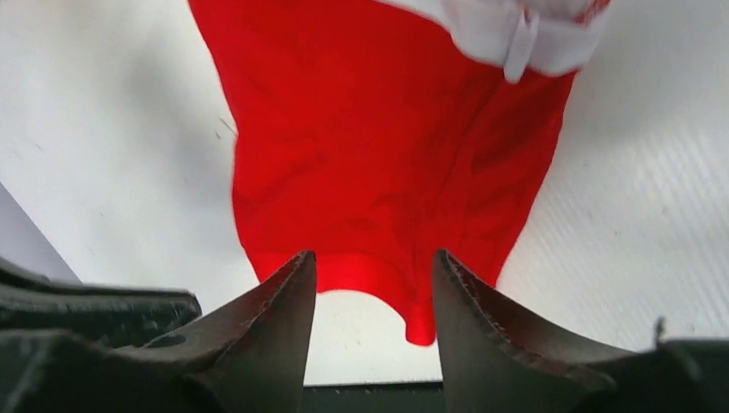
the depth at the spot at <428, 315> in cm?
~25.9 centimetres.
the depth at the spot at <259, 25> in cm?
~23.2 centimetres.
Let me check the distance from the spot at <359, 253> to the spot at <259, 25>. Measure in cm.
~14.7 centimetres.
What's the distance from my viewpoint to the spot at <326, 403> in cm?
~43.5 centimetres.
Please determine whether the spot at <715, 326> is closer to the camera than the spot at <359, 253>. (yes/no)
Yes.
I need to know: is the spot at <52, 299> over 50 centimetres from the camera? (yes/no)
No.
